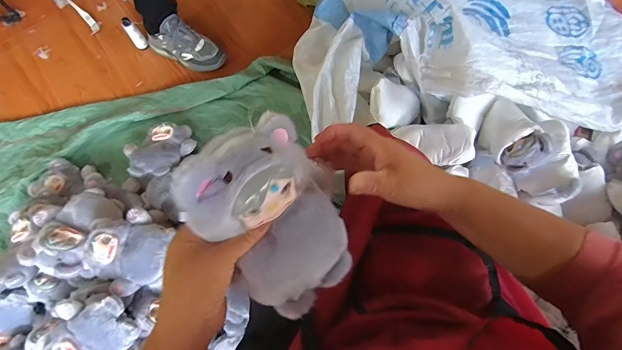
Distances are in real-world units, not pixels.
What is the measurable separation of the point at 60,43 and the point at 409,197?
1.26 m

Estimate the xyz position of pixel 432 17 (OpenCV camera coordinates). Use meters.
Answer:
(0.265, -0.343, 0.735)

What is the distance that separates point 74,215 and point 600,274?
2.981ft

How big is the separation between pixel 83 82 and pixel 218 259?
106.4 centimetres

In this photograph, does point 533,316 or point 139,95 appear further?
point 139,95

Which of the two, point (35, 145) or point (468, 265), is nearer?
point (468, 265)

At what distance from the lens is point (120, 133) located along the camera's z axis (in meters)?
0.98

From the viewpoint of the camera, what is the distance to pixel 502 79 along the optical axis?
0.68 m

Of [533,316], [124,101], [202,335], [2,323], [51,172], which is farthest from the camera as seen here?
[124,101]

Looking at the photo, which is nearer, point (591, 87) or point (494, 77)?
point (494, 77)

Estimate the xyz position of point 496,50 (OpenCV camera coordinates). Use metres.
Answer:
(0.381, -0.256, 0.693)

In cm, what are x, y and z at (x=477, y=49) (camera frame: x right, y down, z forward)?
(33.5, -25.2, 67.7)

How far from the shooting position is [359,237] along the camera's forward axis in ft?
1.39

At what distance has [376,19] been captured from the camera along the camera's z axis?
68.7cm

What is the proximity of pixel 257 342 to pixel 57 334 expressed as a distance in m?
0.47

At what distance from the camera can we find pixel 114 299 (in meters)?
0.66

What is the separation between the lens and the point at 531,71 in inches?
27.55

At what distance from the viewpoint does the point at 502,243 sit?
1.138 ft

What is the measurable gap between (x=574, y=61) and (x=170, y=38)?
3.440 feet

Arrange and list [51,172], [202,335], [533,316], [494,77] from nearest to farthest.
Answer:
1. [202,335]
2. [533,316]
3. [494,77]
4. [51,172]

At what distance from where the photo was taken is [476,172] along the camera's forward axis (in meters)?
0.74

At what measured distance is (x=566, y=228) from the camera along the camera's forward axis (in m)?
0.34

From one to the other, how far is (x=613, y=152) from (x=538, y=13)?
0.38 meters
